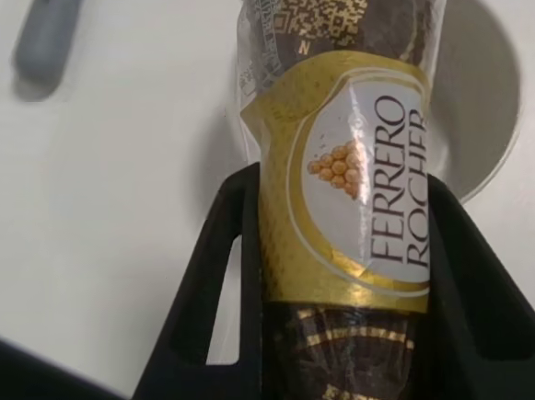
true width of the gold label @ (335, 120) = 1 inch.
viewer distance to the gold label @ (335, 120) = 4 inches.
